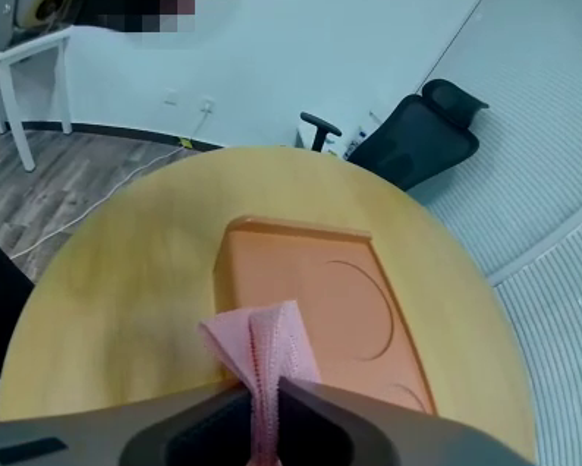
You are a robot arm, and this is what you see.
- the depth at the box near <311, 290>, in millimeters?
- The camera is 159 millimeters from the box near <311, 290>.
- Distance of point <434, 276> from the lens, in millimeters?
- Close to 406 millimeters.
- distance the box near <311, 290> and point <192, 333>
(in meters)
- Roughly 0.107 meters.
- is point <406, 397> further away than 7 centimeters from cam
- Yep
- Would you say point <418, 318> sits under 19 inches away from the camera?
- Yep
